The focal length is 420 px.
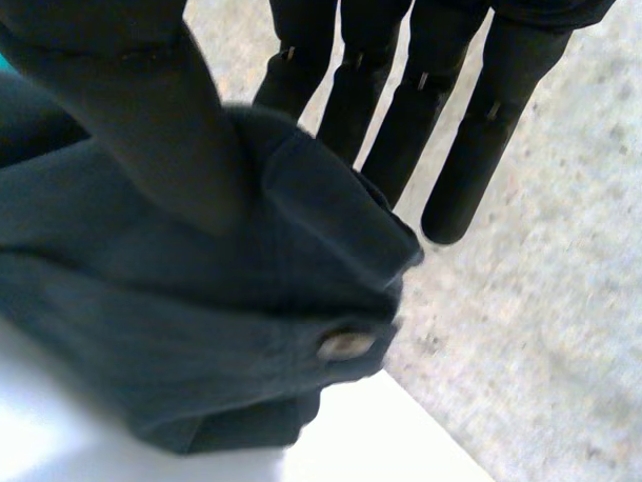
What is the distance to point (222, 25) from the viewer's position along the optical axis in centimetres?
72.3

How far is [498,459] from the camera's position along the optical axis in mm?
499

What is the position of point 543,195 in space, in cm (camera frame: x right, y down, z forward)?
(26.8, -5.5, 50.2)

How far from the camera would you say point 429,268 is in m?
0.548

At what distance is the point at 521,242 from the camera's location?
50.8cm

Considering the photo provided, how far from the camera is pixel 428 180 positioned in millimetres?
559

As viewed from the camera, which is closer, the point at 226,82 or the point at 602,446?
the point at 602,446

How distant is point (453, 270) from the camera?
0.537 meters

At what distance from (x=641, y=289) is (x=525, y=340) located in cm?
13.1

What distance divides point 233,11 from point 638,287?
0.725m

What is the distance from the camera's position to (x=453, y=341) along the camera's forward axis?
1.739ft

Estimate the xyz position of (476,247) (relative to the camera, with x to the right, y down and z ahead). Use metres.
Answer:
(0.196, 0.009, 0.528)

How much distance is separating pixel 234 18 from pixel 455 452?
2.444 feet

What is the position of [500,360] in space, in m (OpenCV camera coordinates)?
(0.218, 0.145, 0.507)

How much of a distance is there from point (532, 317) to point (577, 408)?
0.109 meters

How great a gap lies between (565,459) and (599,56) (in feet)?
1.539

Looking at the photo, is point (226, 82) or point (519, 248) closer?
point (519, 248)

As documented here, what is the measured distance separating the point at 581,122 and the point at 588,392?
0.311m

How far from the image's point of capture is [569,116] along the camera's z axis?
498 mm

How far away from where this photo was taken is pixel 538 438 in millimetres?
484
